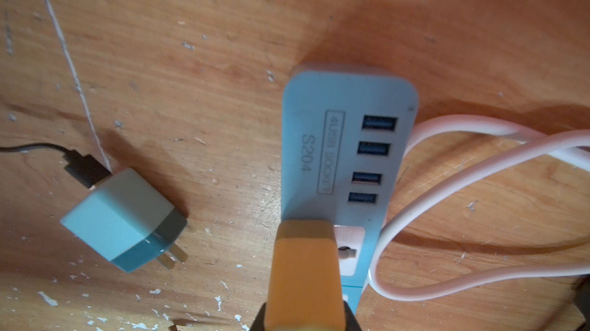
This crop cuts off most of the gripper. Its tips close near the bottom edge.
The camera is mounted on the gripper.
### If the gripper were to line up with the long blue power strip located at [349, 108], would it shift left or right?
Right.

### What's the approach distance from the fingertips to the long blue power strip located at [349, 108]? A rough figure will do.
2 cm.

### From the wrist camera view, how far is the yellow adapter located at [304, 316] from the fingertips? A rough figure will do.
3 cm.

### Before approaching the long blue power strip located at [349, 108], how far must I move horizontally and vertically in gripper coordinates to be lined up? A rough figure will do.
2 cm right / 8 cm up.

